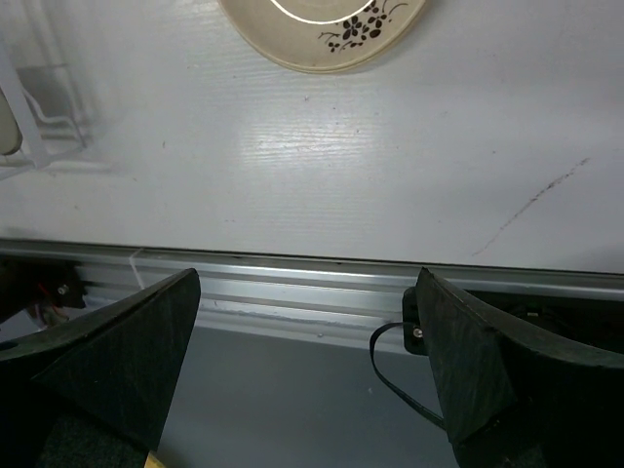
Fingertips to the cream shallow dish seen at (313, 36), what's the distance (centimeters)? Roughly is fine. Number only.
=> 19
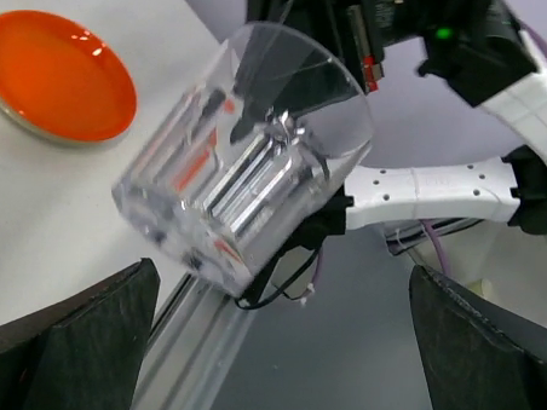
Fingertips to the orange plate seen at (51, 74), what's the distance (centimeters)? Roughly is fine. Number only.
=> 45
